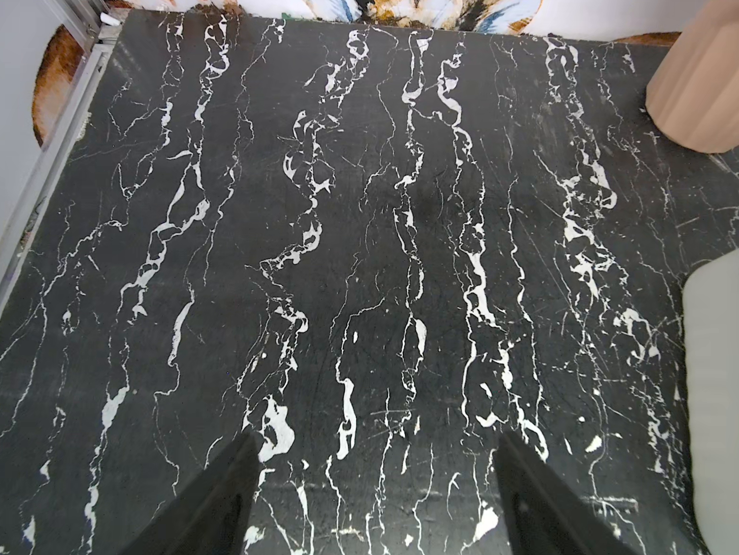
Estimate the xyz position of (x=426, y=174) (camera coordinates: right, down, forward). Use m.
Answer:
(0.056, -0.095, 0.310)

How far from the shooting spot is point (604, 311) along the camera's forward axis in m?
0.270

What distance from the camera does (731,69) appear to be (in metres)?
0.248

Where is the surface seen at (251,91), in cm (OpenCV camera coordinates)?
(-12.5, -18.4, 33.8)

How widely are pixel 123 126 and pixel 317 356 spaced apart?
11.57 inches

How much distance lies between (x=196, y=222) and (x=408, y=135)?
0.216 metres

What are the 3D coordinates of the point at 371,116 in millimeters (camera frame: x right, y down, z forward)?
(3, -156, 330)

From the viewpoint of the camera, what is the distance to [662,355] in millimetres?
260

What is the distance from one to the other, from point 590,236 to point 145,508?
40.7 centimetres

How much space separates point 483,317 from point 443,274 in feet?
0.154

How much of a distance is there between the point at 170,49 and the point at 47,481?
388 mm

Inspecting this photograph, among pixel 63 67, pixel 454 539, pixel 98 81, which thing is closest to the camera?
pixel 454 539

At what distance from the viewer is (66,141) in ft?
1.046

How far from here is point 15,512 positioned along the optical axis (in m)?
0.228

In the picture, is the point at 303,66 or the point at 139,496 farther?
the point at 303,66

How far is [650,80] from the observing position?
0.333 meters

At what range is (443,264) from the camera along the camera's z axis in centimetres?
28.2

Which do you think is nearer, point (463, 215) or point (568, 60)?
point (463, 215)

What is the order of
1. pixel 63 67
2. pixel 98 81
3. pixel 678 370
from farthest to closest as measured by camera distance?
1. pixel 63 67
2. pixel 98 81
3. pixel 678 370

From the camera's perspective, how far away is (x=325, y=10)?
381 mm

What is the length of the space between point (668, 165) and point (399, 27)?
0.321 m

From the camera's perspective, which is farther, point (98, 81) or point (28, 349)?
point (98, 81)

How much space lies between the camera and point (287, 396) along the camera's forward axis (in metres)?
0.250
